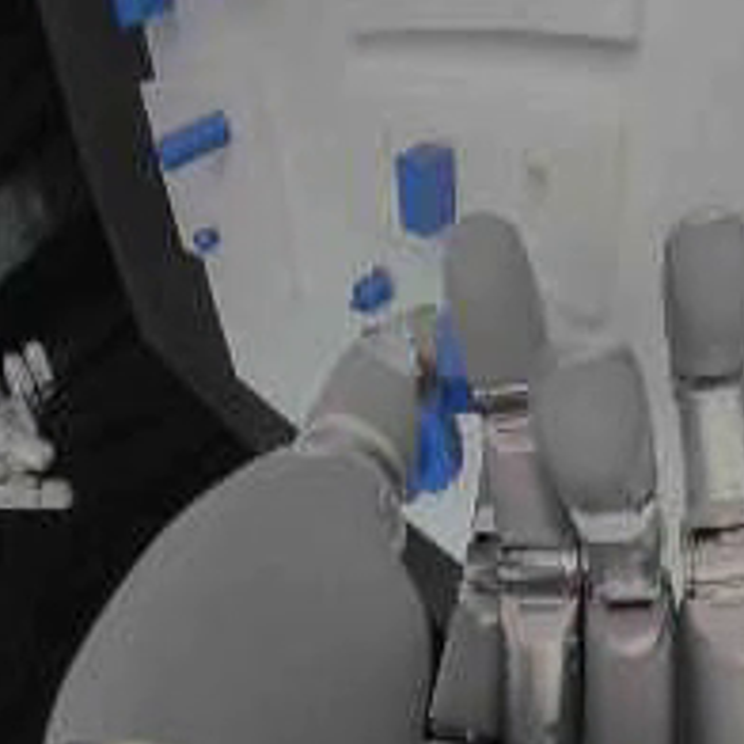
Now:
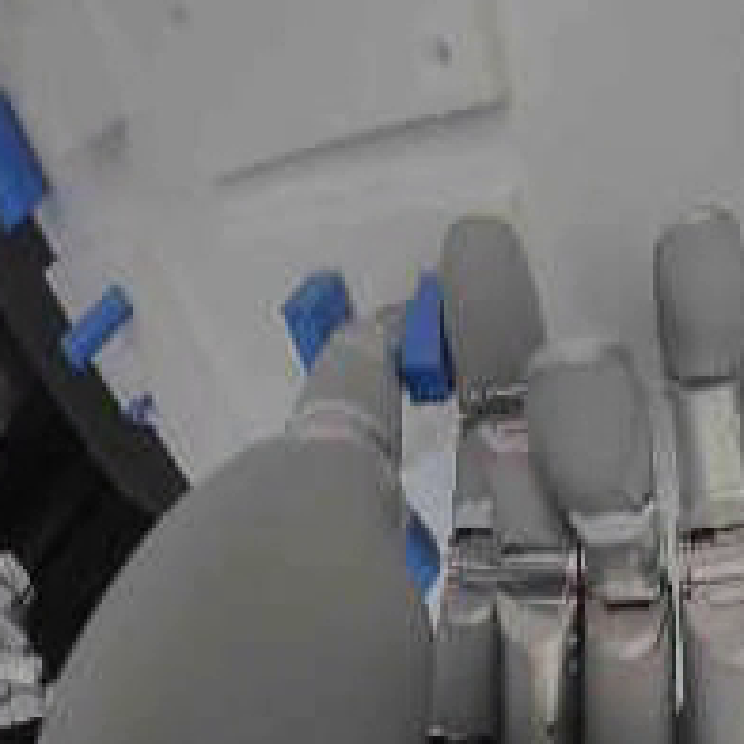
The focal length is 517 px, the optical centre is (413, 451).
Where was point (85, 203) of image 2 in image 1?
[206, 25]
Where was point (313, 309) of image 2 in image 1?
[419, 172]
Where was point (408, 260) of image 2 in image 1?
[521, 151]
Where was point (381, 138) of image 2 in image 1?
[521, 43]
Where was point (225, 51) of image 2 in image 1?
out of view
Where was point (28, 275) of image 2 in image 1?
[121, 83]
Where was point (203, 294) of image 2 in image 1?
[305, 140]
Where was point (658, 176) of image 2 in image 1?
out of view
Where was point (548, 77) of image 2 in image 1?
[675, 40]
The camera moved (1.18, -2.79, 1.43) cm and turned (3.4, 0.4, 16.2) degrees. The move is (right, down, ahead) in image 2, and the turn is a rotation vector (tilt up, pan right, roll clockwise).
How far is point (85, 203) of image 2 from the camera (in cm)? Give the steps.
Match in image 1: (206, 25)
Lens distortion: too large to triangulate
Depth ≈ 21.9 cm
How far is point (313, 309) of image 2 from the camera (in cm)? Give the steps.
Match in image 1: (419, 172)
Lens distortion: too large to triangulate
Depth ≈ 13.8 cm
